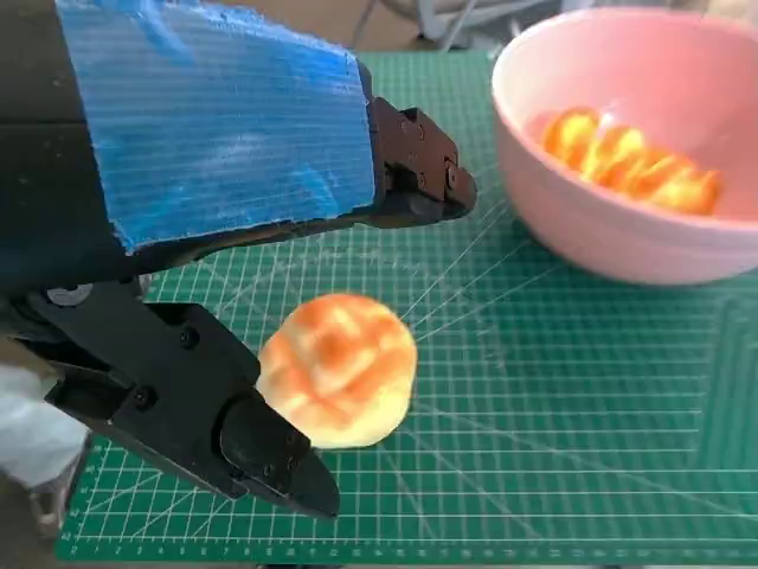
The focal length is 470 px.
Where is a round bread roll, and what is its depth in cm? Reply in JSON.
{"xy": [338, 369], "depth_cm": 20.8}
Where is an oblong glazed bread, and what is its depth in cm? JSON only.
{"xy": [628, 157], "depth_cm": 27.9}
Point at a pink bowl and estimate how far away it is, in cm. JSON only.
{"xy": [663, 225], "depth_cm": 19.4}
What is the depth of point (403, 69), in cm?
43.8
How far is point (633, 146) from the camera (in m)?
0.28
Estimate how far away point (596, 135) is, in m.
0.29
